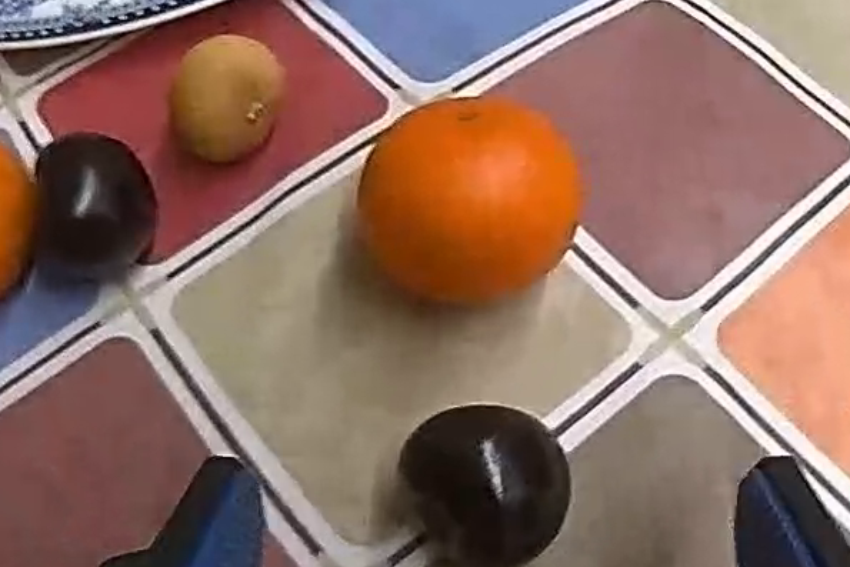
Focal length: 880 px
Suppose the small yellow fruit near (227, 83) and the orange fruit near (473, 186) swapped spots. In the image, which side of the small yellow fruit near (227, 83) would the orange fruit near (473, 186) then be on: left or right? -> left
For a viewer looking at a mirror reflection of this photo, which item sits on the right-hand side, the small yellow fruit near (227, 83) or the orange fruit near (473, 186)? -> the small yellow fruit
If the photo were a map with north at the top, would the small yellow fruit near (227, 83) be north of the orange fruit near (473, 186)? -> yes
